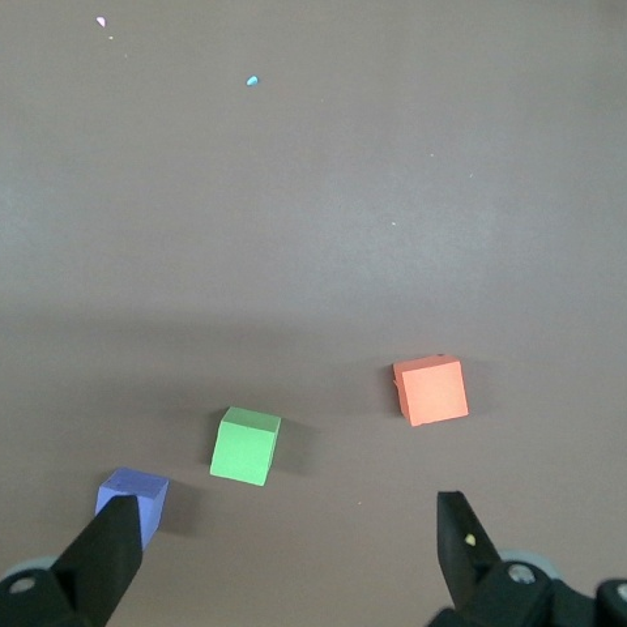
The green cube at (243, 456) has a width of 6 cm.
The vector from the orange cube at (429, 382) to the green cube at (243, 456) has a length of 21 cm.
